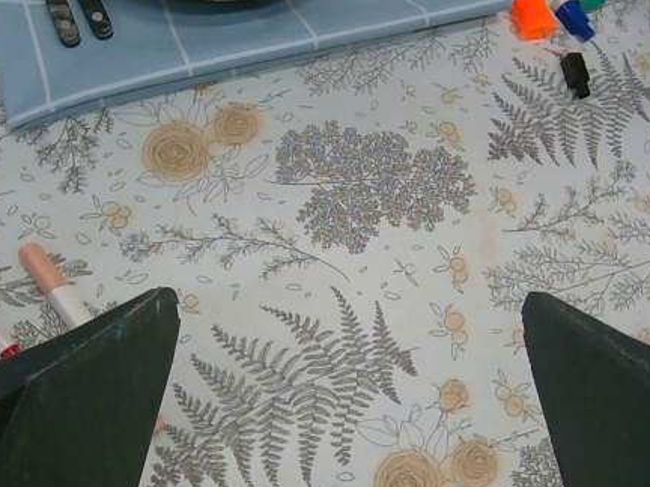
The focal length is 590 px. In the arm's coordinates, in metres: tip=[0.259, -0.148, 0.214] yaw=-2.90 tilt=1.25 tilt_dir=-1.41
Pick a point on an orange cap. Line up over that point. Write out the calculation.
Orange cap: pixel (533, 17)
Where the gripper would land: (273, 389)
Gap right in the picture ≈ 0.175 m
Gap up in the picture ≈ 0.270 m
Picture right, in the arm's axes = (cos(yaw), sin(yaw)) = (cos(-2.90), sin(-2.90)) = (-0.971, -0.239)
Picture up, in the arm's axes = (-sin(yaw), cos(yaw)) = (0.239, -0.971)
Move = gap right · picture right + gap up · picture up = 0.175 · (-0.971, -0.239) + 0.270 · (0.239, -0.971) = (-0.105, -0.304) m
Goal = tip + move = (0.259, -0.148) + (-0.105, -0.304) = (0.154, -0.452) m
Distance to move = √((-0.105)² + (-0.304)²) = 0.322 m
Already lined up (within 0.02 m)? 0.322 ≥ 0.02, so no
